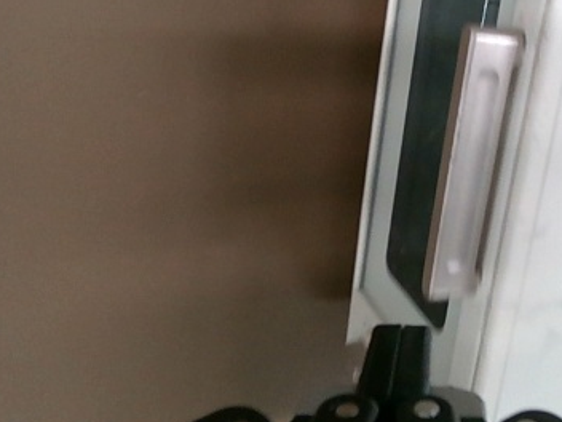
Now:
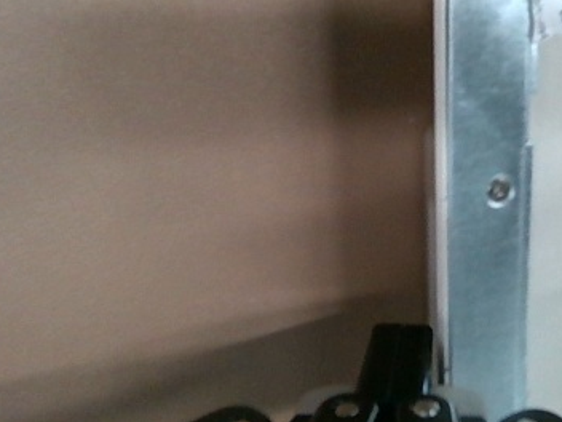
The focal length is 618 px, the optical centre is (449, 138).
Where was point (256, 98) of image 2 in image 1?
out of view
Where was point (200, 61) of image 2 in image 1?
out of view
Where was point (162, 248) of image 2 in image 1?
out of view
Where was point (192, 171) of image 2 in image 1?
out of view
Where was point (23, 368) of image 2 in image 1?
out of view
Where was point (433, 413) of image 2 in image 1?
on the gripper
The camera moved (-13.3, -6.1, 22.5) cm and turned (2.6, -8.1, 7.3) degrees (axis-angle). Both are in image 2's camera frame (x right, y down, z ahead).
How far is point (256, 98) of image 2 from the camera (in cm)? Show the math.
In image 1: out of view, so can't triangulate
Depth ≈ 15.1 cm
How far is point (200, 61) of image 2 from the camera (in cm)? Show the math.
In image 1: out of view, so can't triangulate
Depth ≈ 14.5 cm
